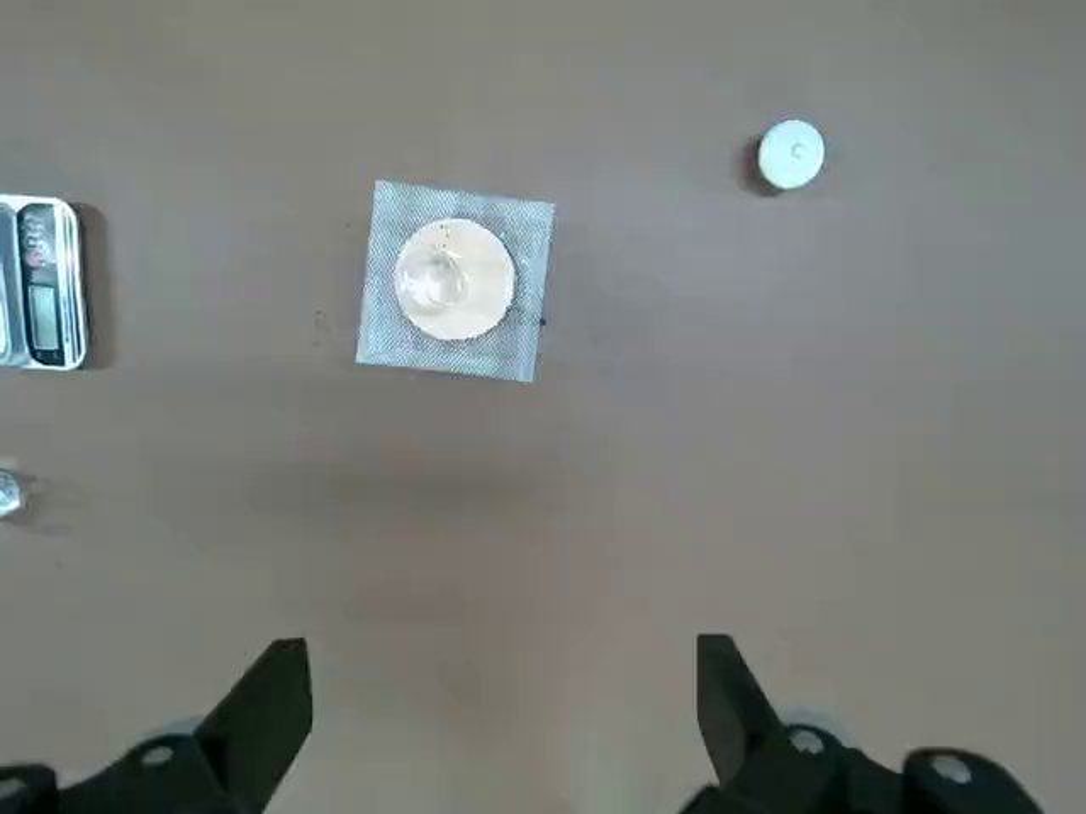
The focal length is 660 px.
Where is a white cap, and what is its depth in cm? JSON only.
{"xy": [793, 148], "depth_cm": 52.1}
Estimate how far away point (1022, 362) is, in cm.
58.1
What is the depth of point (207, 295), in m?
0.589
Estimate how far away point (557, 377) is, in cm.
59.4
